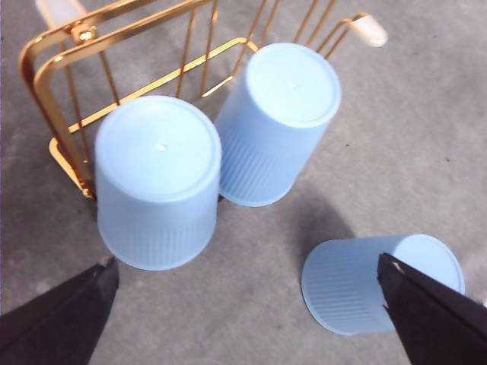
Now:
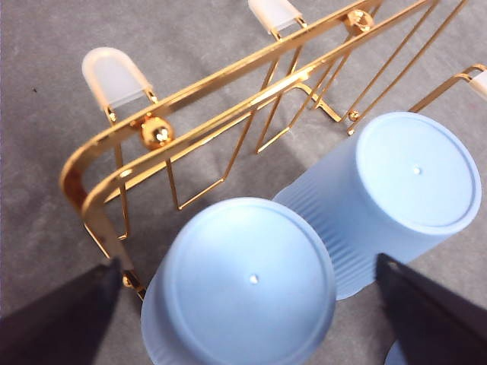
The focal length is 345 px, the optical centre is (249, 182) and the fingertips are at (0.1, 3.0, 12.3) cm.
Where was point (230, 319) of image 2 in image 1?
[143, 169]
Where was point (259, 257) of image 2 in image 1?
[167, 134]
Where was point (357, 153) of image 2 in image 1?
[247, 71]
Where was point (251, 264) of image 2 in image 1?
[161, 138]
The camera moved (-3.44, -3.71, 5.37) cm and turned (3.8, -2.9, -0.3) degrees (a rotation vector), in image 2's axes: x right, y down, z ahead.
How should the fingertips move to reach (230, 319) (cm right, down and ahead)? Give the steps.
In image 1: (143, 169)
Lens distortion: small
With the camera's turn undone = (143, 169) rotated by (-3.8, 2.9, 0.3) degrees = (162, 191)
Shift in y = 191 − 319 = -128 px
Pixels from centre = 191 − 182 = 9 px
Depth = (focal length × move down − pixels from centre × move ahead) ÷ shift = (345 × (-3.71) − 9 × 5.37) ÷ (-128) = (-1279.95 − 48.33) ÷ (-128) = -1328.28 ÷ (-128) = 10.4 cm
Right of the camera = (x − centre x) × depth ÷ focal length = (230 − 249) × 10.4 ÷ 345 = -0.6 cm
Down from the camera = (y − centre y) × depth ÷ focal length = (319 − 182) × 10.4 ÷ 345 = 4.1 cm
From the fingertips = (right, down, depth) − fingertips = (-0.6, 4.1, 10.4) − (0.1, 3.0, 12.3) = (-0.7, 1.1, -1.9) cm
Is that point where the fingertips would close? yes
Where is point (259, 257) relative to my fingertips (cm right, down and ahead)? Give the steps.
In image 1: (167, 134)
Lens distortion: small
With the camera's turn undone = (167, 134) rotated by (-3.8, 2.9, 0.3) degrees = (186, 157)
Shift in y = 157 − 257 = -100 px
Pixels from centre = 157 − 182 = -25 px
Depth = (focal length × move down − pixels from centre × move ahead) ÷ shift = (345 × (-3.71) − (-25) × 5.37) ÷ (-100) = (-1279.95 − (-134.25)) ÷ (-100) = -1145.7 ÷ (-100) = 11.5 cm
Right of the camera = (x − centre x) × depth ÷ focal length = (259 − 249) × 11.5 ÷ 345 = 0.3 cm
Down from the camera = (y − centre y) × depth ÷ focal length = (257 − 182) × 11.5 ÷ 345 = 2.5 cm
From the fingertips = (right, down, depth) − fingertips = (0.3, 2.5, 11.5) − (0.1, 3.0, 12.3) = (0.2, -0.5, -0.8) cm
Is that point where the fingertips would close? yes
